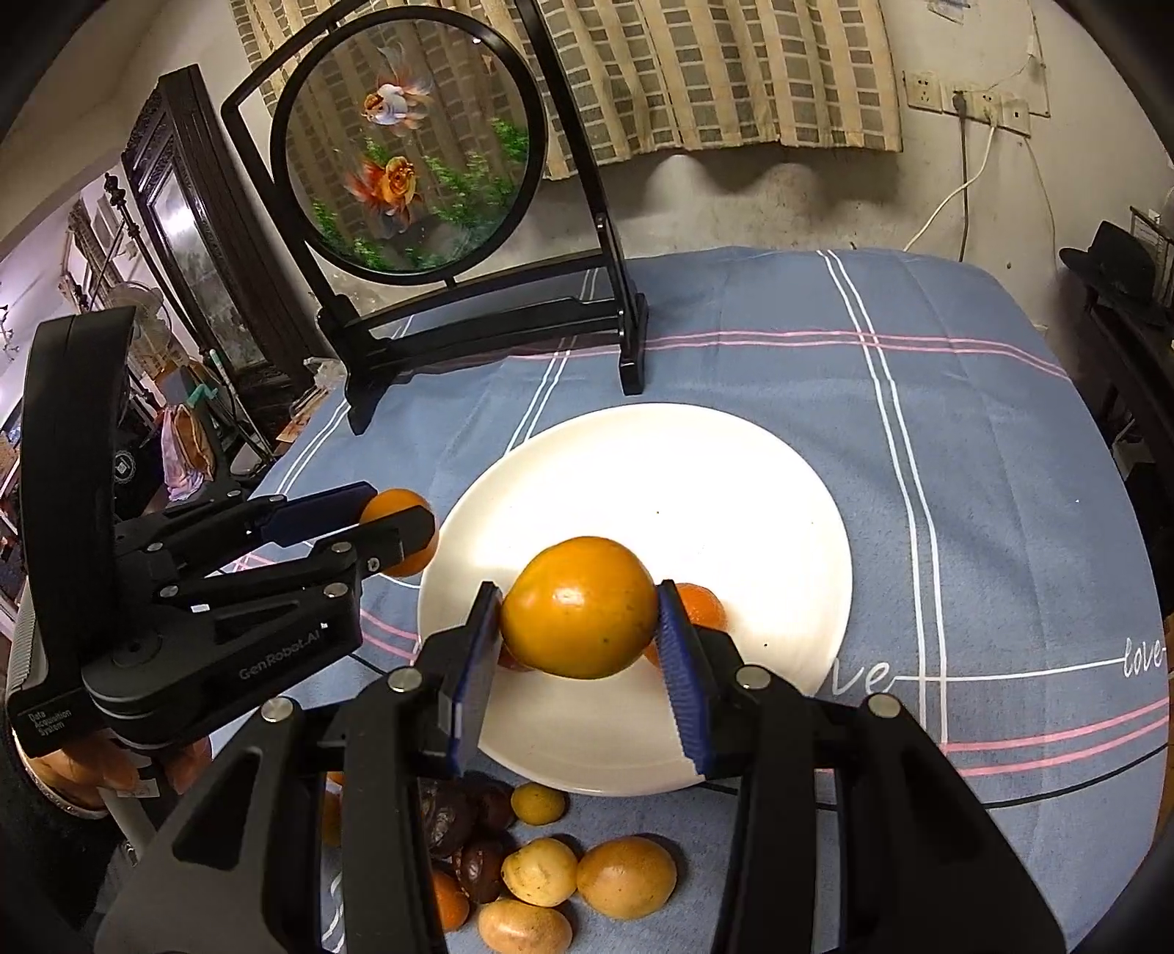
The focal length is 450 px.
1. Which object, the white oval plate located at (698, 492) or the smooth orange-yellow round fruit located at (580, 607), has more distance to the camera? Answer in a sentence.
Of the white oval plate located at (698, 492) and the smooth orange-yellow round fruit located at (580, 607), the one with the larger depth is the white oval plate.
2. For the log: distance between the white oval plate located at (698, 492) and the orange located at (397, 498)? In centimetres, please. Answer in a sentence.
Measured in 3D, the distance from the white oval plate located at (698, 492) to the orange located at (397, 498) is 19 centimetres.
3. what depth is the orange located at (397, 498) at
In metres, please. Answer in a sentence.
Looking through the camera, the orange located at (397, 498) is about 0.18 metres away.
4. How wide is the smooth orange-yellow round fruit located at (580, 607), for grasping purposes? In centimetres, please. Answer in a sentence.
The width of the smooth orange-yellow round fruit located at (580, 607) is 4 centimetres.
